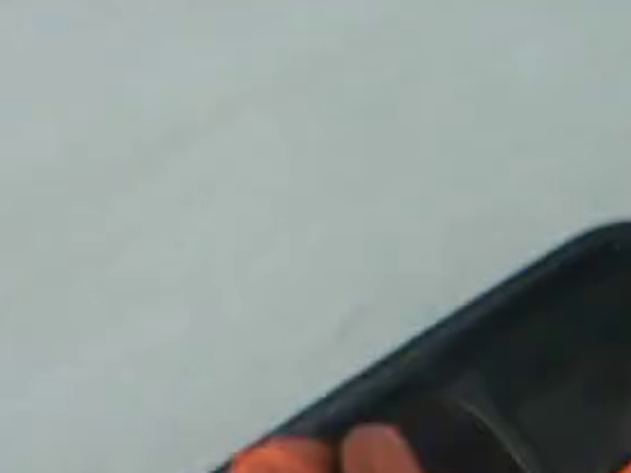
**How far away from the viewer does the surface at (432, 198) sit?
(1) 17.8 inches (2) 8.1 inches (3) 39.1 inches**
1

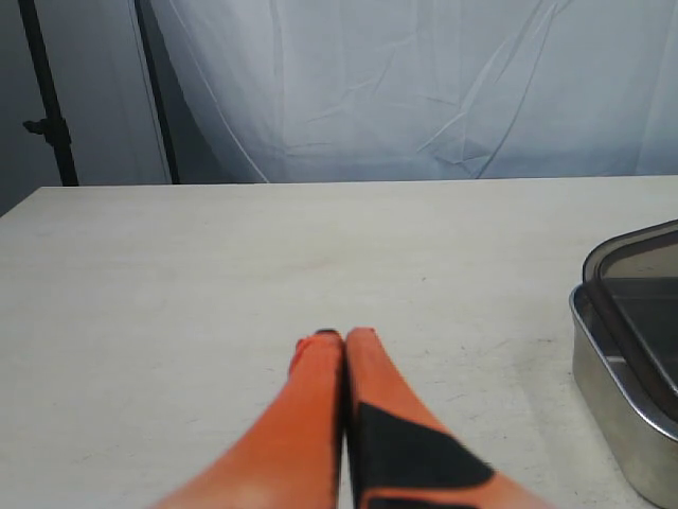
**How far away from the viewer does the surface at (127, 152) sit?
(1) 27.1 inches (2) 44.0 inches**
2

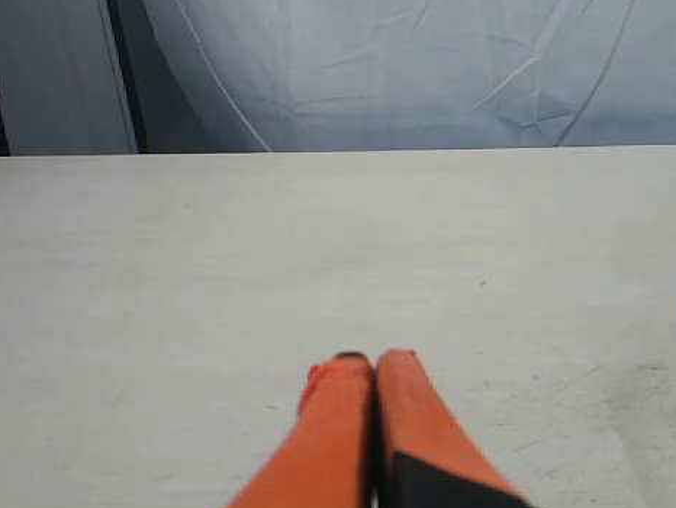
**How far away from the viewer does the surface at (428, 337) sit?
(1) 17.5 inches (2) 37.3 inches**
1

